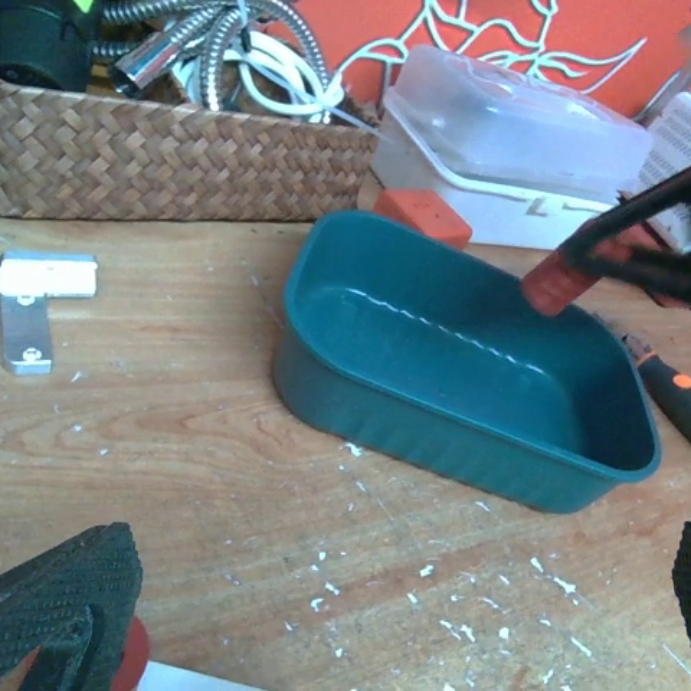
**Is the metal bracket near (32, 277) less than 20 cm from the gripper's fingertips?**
no

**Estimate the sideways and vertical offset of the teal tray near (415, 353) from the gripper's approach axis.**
0.6 cm to the right, then 10.5 cm down

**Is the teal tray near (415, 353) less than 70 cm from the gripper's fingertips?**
yes

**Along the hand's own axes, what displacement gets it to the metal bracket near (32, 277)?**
20.1 cm to the left, then 2.0 cm down, then 21.2 cm forward

